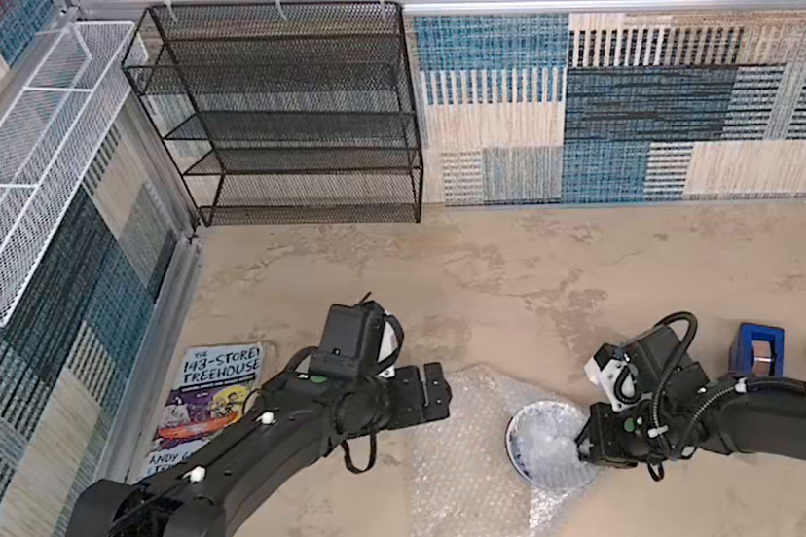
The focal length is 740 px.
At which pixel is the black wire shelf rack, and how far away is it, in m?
(269, 112), 1.121 m
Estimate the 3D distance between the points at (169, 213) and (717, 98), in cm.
89.8
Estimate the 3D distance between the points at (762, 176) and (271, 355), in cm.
83.4
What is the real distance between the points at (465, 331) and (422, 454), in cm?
20.6
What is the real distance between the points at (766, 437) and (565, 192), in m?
0.683
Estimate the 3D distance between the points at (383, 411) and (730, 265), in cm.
62.8
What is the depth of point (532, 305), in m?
1.103
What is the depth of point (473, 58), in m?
1.059
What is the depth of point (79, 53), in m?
0.934
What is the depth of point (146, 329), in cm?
114.4
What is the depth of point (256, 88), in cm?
108.0
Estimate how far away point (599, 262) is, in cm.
116.1
